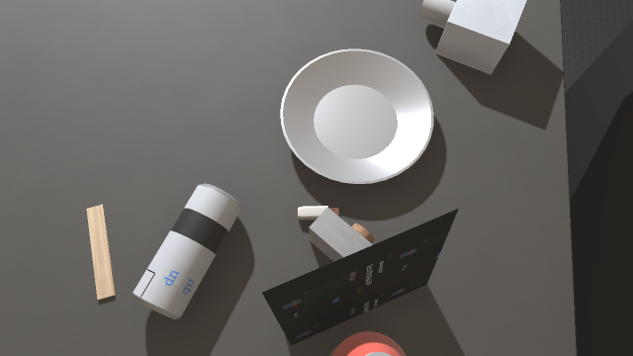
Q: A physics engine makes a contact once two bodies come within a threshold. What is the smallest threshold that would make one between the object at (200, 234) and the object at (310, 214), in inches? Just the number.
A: 2.4
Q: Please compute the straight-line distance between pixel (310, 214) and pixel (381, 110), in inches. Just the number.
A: 6.3
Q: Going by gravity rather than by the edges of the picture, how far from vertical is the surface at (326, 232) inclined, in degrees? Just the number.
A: 89
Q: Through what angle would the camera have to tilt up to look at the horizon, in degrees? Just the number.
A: 69
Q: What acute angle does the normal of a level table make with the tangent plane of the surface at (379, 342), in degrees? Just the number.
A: 26
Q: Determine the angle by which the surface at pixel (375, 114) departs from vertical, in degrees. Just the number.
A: 90
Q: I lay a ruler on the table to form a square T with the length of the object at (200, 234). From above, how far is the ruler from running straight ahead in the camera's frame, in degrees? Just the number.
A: 65
